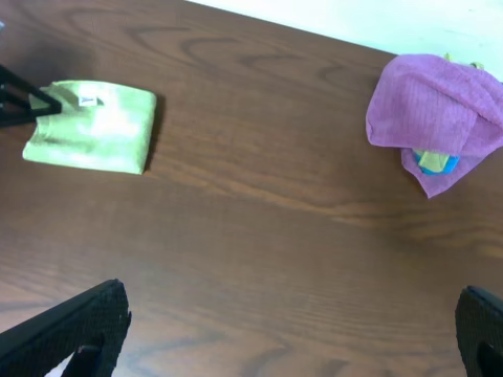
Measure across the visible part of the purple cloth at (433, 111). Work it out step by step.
True size ≈ 21.2 cm
Edges: (386, 66), (483, 158)
Size in the image = √((483 - 386)² + (158 - 66)²) = 134 px
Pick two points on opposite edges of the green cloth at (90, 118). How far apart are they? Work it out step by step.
True size ≈ 12.2 cm
Edges: (83, 168), (96, 82)
Size in the image = √((96 - 83)² + (168 - 82)²) = 87 px
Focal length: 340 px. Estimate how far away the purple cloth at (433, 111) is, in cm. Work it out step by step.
Depth = focal length · true size / size in the image = 340 · 21.2 / 134 = 53.8 cm
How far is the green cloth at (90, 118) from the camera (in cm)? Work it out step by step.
Depth = focal length · true size / size in the image = 340 · 12.2 / 87 = 47.7 cm
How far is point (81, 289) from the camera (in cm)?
41.3
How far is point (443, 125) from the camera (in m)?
0.493
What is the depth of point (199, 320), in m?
0.418
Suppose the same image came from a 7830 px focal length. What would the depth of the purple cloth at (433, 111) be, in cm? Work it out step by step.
Depth = focal length · true size / size in the image = 7830 · 21.2 / 134 = 1238.8 cm
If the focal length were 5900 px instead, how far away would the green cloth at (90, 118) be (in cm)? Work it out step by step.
Depth = focal length · true size / size in the image = 5900 · 12.2 / 87 = 827.4 cm
